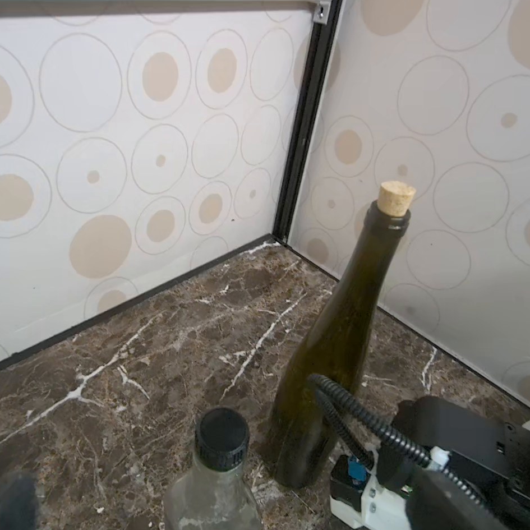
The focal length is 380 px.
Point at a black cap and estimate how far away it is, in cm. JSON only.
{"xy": [222, 425], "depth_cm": 19.5}
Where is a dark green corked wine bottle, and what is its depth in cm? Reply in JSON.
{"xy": [331, 353], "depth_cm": 32.4}
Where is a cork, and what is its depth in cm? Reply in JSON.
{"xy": [395, 192], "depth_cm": 25.0}
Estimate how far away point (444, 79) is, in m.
0.56
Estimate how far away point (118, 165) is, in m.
0.55
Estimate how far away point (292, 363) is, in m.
0.37
